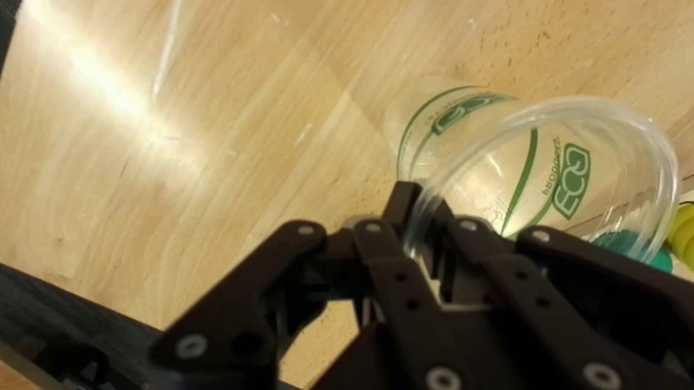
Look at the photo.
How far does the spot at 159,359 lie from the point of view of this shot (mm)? Approximately 77 mm
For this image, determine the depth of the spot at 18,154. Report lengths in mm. Approximately 255 mm
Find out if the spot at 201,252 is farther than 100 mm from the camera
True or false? True
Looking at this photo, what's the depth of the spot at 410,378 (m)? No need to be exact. Approximately 0.07 m
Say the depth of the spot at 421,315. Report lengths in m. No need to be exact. Approximately 0.08 m
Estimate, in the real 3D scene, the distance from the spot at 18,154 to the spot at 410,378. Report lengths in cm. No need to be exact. Approximately 28 cm
